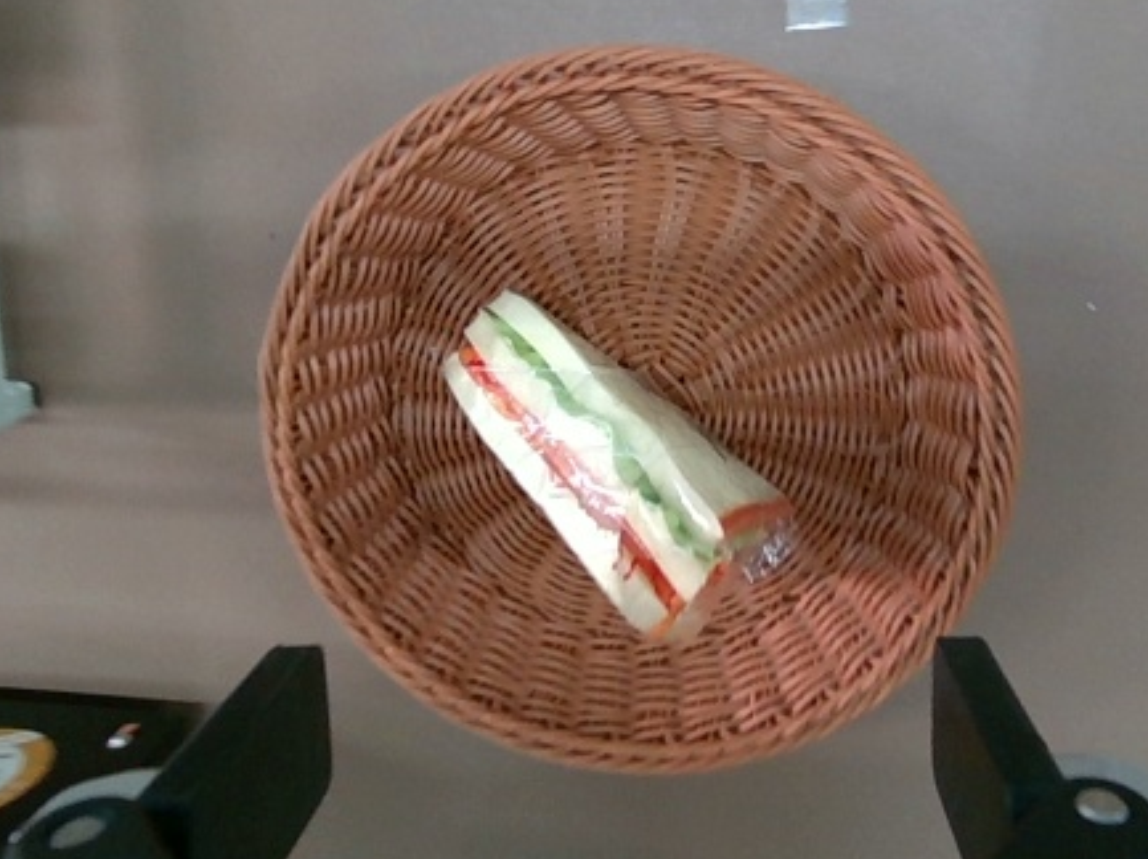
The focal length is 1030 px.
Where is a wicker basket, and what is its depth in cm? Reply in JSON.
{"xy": [682, 200], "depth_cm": 42.2}
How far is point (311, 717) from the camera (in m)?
0.141
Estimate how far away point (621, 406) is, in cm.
36.9
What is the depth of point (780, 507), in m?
0.417
